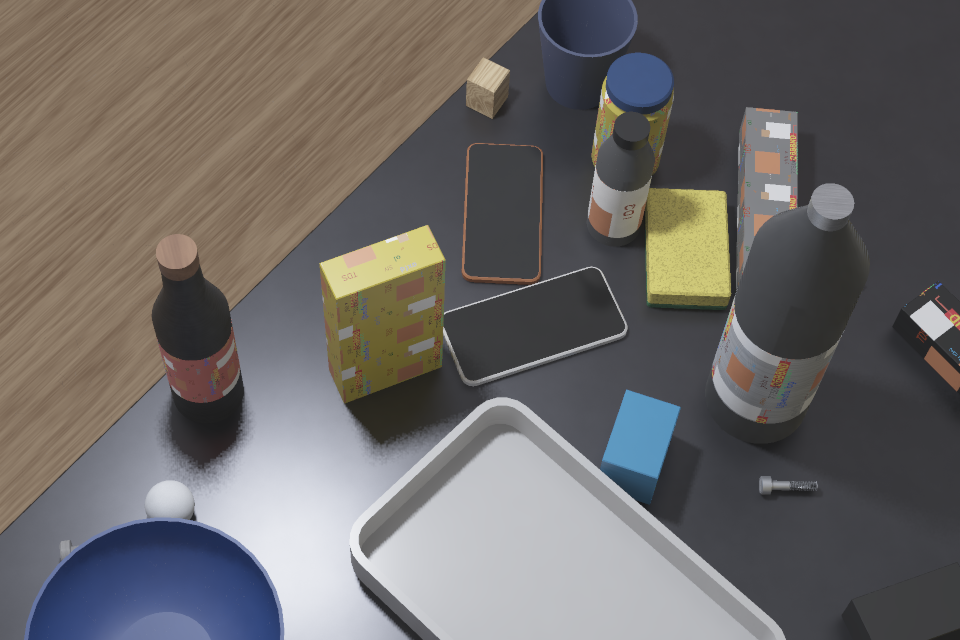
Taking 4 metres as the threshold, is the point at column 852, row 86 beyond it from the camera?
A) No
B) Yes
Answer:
A) No
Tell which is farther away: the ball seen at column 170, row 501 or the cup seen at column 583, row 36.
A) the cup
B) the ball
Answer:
A) the cup
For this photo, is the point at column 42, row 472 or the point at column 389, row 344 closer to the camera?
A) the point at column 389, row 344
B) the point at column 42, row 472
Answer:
A) the point at column 389, row 344
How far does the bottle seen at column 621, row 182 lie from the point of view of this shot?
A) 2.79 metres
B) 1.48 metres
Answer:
B) 1.48 metres
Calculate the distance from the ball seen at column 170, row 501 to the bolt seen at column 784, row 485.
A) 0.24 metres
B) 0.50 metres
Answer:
B) 0.50 metres
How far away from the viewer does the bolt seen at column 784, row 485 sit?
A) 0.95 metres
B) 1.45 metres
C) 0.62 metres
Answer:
B) 1.45 metres
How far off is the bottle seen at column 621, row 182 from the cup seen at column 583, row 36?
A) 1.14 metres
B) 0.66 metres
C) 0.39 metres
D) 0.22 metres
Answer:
D) 0.22 metres
